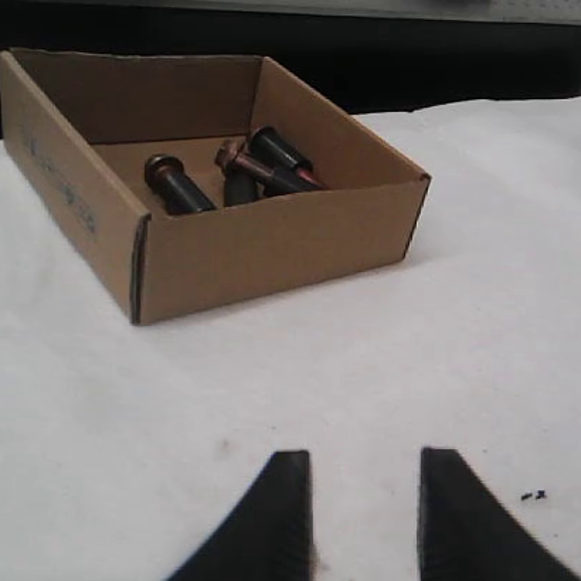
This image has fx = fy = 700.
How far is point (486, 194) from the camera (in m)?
0.458
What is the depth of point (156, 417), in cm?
24.5
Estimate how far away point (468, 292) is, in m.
0.357
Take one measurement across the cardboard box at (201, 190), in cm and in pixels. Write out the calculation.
Actual size ≈ 18.2 cm
Edges: (33, 185), (423, 197)
Size in the image = √((423 − 33)² + (197 − 185)²) = 390 px
